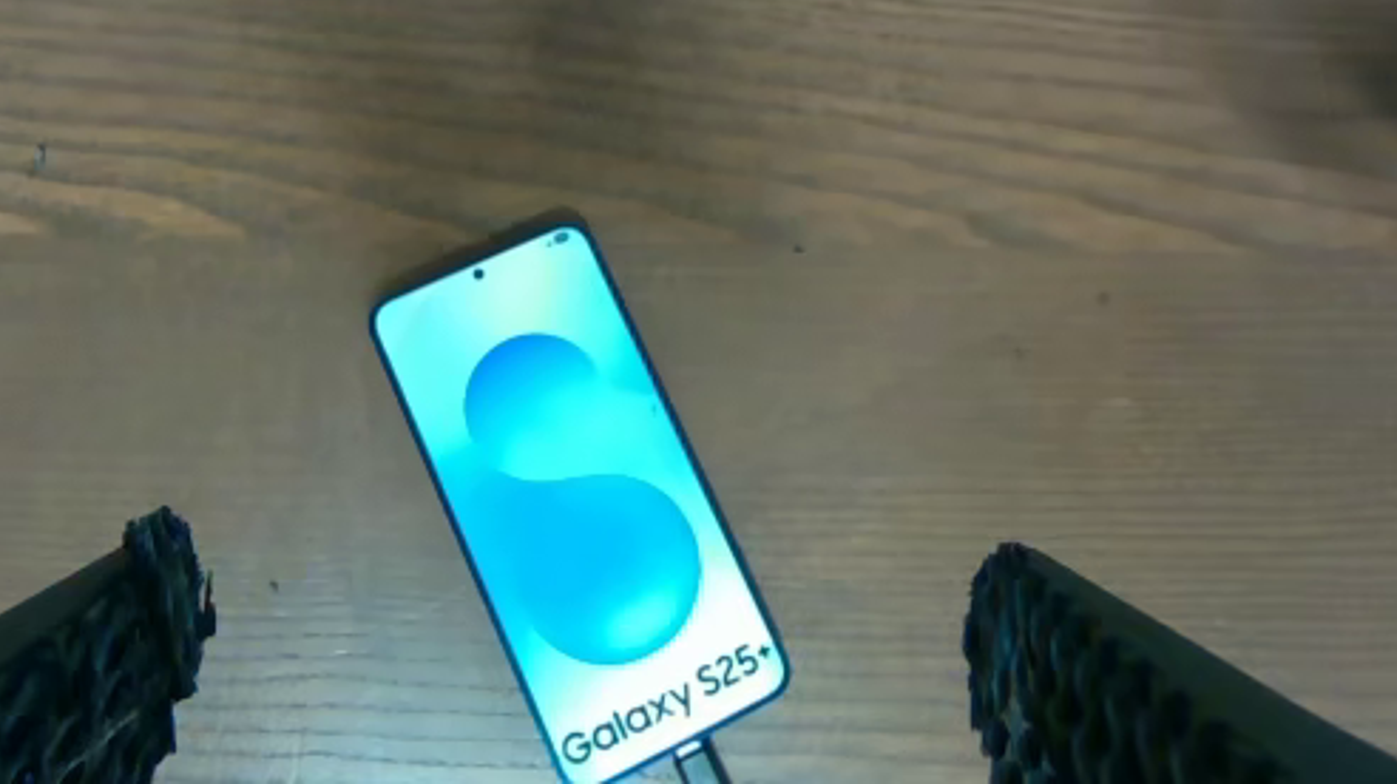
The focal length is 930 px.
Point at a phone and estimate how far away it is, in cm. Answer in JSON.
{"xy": [631, 623], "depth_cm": 27.2}
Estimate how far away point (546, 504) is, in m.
0.28
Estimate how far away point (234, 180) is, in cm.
29.6
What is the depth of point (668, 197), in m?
0.31
